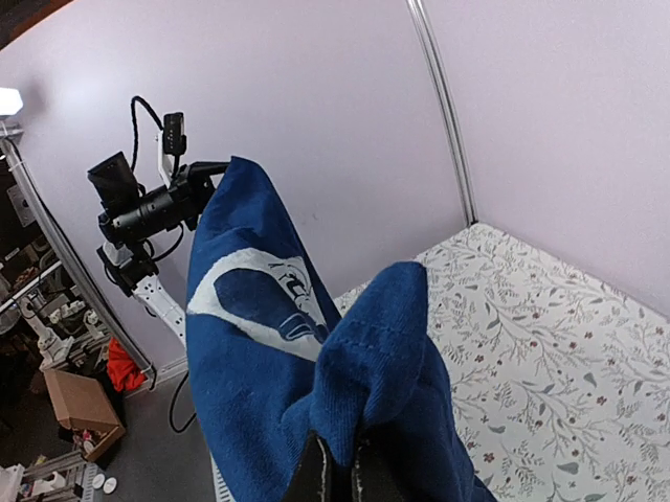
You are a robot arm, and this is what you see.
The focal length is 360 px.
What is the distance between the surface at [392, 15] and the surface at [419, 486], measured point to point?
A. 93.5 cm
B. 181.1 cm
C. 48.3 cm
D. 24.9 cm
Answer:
A.
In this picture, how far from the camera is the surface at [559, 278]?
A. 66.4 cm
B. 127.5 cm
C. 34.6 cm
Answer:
A.
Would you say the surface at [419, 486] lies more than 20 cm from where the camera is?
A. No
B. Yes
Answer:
A.
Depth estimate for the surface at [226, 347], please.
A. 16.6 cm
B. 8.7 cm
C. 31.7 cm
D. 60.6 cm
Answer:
A.
